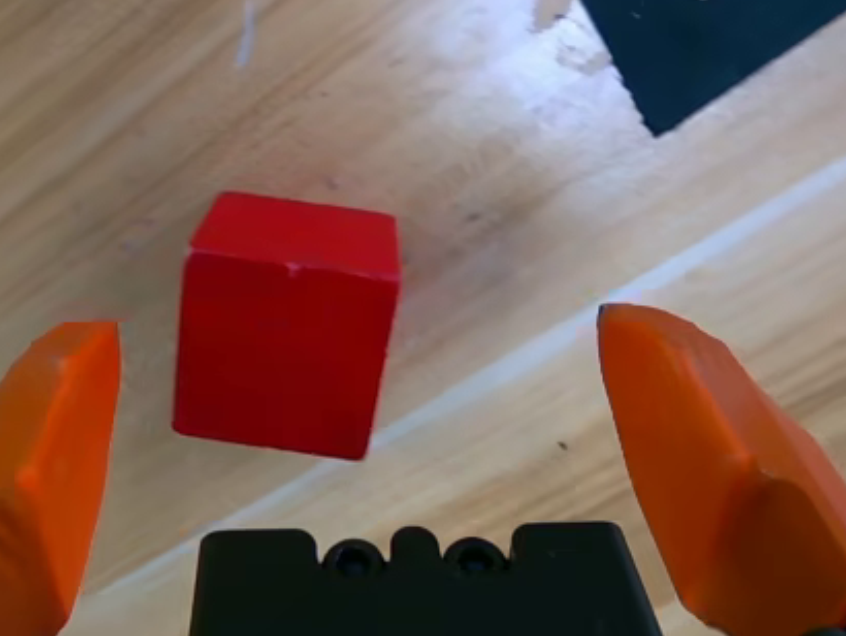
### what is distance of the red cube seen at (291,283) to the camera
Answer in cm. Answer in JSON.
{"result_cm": 14.7}

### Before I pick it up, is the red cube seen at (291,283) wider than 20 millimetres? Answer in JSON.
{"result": true}

